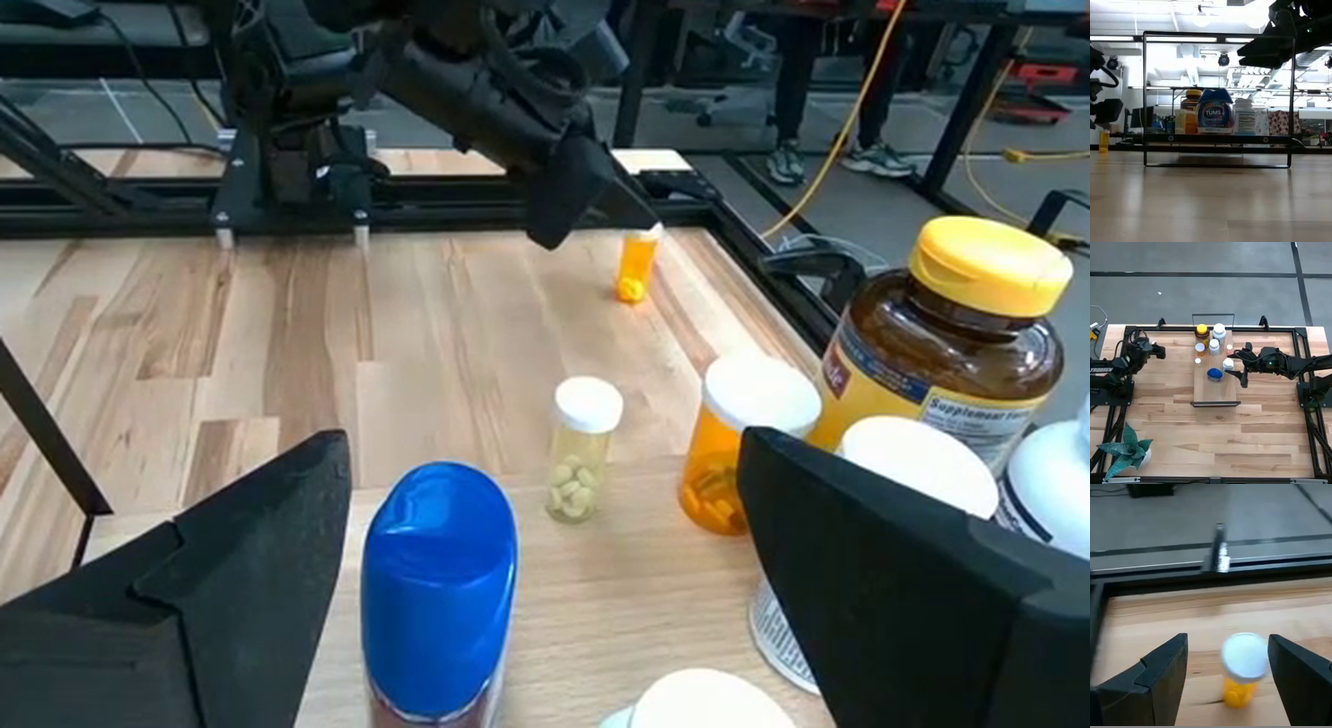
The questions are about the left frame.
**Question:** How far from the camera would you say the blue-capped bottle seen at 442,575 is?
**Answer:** 6.8 inches.

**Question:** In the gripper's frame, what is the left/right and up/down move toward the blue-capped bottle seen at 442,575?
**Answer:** 0.9 inches left and 2.3 inches down.

